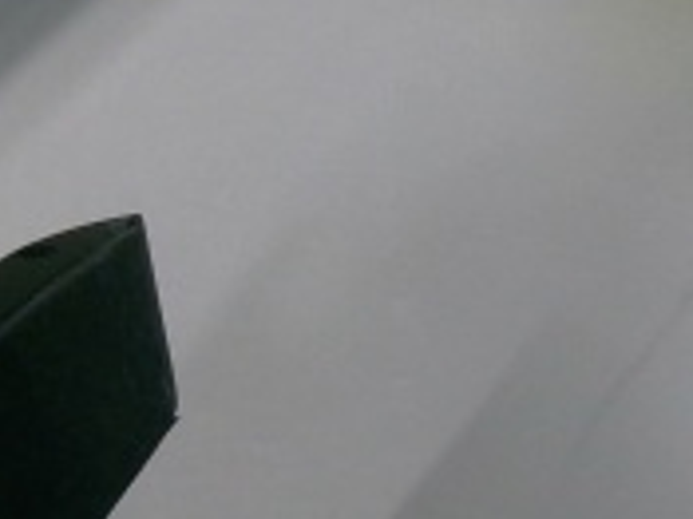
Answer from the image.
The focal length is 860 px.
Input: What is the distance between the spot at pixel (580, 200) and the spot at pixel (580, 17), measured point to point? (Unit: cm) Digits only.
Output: 4.3
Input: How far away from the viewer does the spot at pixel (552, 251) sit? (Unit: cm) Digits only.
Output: 14.0
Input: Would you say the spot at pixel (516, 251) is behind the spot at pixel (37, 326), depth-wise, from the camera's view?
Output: yes
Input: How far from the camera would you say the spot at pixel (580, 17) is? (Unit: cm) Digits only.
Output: 16.3
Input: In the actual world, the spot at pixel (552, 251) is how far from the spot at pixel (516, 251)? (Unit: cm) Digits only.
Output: 0.6
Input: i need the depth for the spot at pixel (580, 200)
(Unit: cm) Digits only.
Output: 14.3
